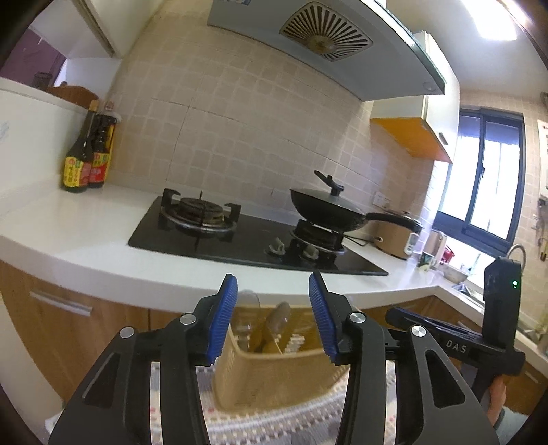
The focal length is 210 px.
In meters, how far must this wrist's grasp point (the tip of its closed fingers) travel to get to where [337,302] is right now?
0.048

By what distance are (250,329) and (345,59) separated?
3.207 ft

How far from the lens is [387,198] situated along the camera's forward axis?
4.099 ft

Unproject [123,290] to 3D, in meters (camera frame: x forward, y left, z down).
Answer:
(0.226, 0.207, 0.086)

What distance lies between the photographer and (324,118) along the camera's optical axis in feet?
2.957

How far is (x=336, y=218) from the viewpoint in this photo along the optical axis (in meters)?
0.630

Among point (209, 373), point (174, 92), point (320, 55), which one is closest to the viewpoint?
point (209, 373)

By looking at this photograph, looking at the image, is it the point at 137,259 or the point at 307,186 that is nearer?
the point at 137,259

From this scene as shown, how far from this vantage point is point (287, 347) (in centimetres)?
26.4

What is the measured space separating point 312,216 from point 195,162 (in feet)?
1.606

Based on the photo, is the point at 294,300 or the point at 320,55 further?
the point at 320,55

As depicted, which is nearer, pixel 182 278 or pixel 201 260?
pixel 182 278

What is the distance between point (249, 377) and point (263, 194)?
0.802m

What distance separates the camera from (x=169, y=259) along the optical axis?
12.28 inches

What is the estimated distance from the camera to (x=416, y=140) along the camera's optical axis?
95.9 cm

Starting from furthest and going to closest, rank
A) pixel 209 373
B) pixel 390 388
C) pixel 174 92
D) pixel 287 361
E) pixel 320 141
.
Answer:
pixel 320 141
pixel 174 92
pixel 390 388
pixel 209 373
pixel 287 361

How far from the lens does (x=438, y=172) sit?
3.725ft

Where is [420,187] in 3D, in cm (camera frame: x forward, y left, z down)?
(118.3, -101.0, -27.3)

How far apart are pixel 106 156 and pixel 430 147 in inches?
62.08

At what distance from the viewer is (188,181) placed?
30.28 inches

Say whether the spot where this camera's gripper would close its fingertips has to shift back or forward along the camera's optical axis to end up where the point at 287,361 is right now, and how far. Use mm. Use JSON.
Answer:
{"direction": "forward", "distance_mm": 33}

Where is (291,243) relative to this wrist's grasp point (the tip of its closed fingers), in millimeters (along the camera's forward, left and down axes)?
(493, -51, 14)

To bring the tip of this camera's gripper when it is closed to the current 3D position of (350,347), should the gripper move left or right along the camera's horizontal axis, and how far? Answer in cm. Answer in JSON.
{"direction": "right", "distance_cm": 3.0}

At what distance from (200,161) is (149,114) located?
0.293m

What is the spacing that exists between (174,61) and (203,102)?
0.236 meters

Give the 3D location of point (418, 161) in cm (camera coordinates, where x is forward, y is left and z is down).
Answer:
(120.2, -103.6, -47.0)

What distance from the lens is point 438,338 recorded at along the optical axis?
0.122 meters
